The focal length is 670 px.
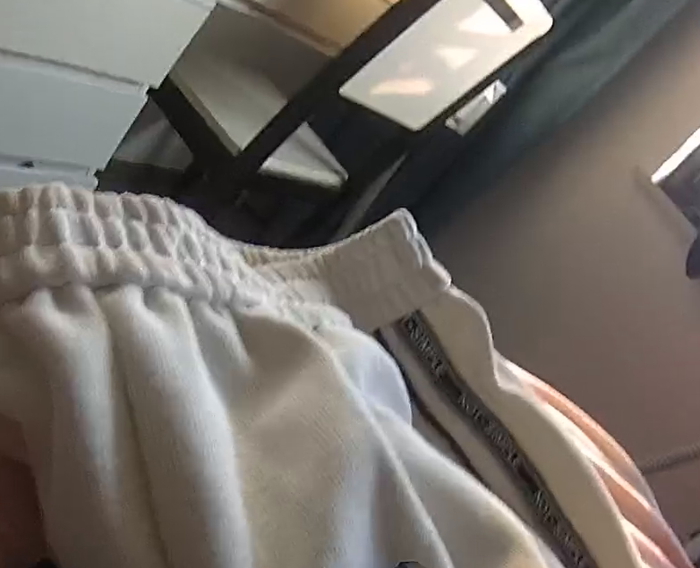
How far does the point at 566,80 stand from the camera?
150.5cm

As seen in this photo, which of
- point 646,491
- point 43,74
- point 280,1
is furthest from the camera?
point 280,1

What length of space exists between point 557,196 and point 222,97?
839 millimetres

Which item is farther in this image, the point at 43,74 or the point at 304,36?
the point at 304,36

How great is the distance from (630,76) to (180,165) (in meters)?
1.143

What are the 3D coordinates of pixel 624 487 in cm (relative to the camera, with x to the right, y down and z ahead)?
(18.7, 12.5, 40.5)

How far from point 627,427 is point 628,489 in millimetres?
1111

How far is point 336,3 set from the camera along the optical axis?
1.000 metres

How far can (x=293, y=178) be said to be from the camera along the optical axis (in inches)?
47.17

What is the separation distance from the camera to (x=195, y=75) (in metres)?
1.198

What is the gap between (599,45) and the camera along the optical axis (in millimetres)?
1463

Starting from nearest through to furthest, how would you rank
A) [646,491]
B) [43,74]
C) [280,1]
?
1. [646,491]
2. [43,74]
3. [280,1]

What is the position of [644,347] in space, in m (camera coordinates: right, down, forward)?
(0.676, 0.116, 1.421)

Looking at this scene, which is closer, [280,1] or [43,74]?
[43,74]

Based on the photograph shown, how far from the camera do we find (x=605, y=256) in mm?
1504

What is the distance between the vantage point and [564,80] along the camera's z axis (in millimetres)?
1507

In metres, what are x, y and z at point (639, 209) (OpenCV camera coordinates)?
(0.686, -0.198, 1.475)

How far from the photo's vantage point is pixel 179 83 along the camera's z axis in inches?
45.02

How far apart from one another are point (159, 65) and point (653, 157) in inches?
45.03

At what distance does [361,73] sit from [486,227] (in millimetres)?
757

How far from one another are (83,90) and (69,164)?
0.135 metres

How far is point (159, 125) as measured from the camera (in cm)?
147.8
